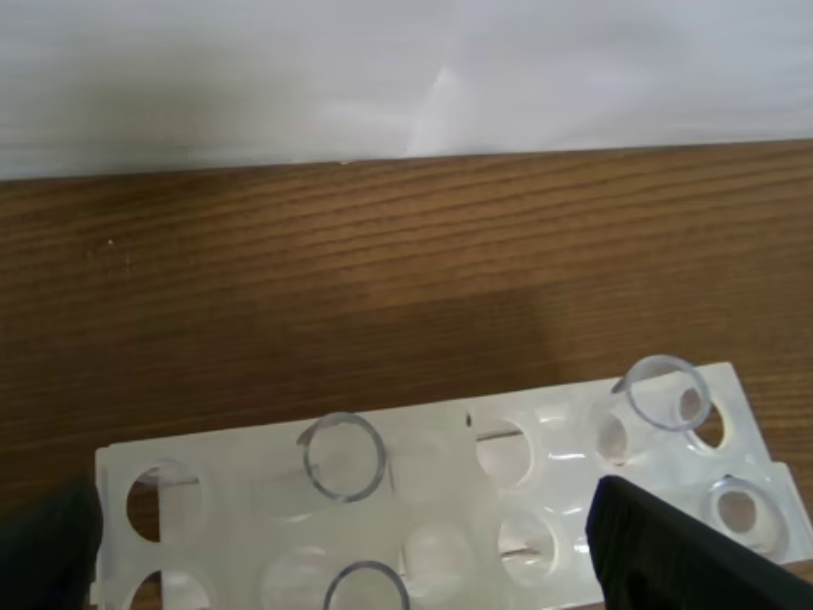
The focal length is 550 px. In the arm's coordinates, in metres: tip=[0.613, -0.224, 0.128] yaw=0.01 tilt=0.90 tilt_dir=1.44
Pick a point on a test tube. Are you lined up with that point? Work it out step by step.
Test tube: pixel (654, 405)
Spot straight below the gripper: (319, 520)
Offset right in the image ≈ 0.090 m
Offset up in the image ≈ 0.034 m
Image right, in the arm's axes = (cos(yaw), sin(yaw)) = (cos(0.01), sin(0.01)) = (1.000, 0.010)
Image up, in the arm's axes = (-sin(yaw), cos(yaw)) = (-0.010, 1.000)
Move = offset right * image right + offset up * image up = 0.090 * (1.000, 0.010) + 0.034 * (-0.010, 1.000) = (0.090, 0.035) m
New position = tip + move = (0.613, -0.224) + (0.090, 0.035) = (0.703, -0.189) m
Length of the move = sqrt(0.090^2 + 0.035^2) = 0.097 m
Lined up (within 0.02 m)? 0.097 >= 0.02, so no
